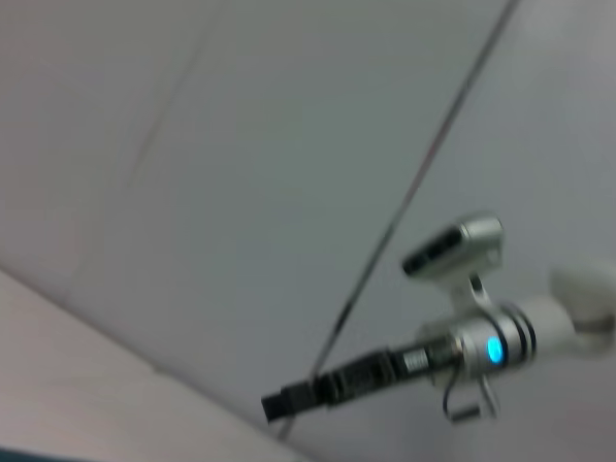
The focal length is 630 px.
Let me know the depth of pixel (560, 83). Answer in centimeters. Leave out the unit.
81.1
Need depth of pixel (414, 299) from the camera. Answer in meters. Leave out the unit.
0.807
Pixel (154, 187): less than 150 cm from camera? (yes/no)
Yes
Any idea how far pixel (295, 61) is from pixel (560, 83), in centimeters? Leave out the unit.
35.1
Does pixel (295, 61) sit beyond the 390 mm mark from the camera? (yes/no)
Yes
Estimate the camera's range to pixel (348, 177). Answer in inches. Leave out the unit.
33.5
